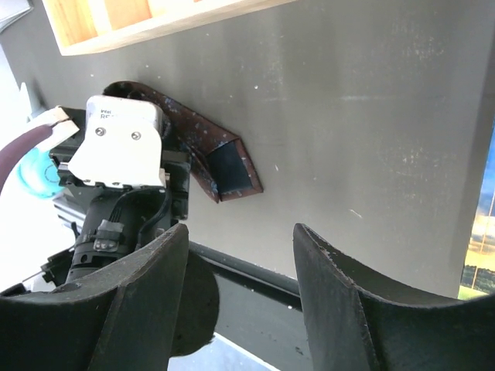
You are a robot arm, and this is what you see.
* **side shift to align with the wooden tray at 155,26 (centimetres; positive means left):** +6.7
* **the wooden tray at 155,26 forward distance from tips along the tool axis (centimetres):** 16.6
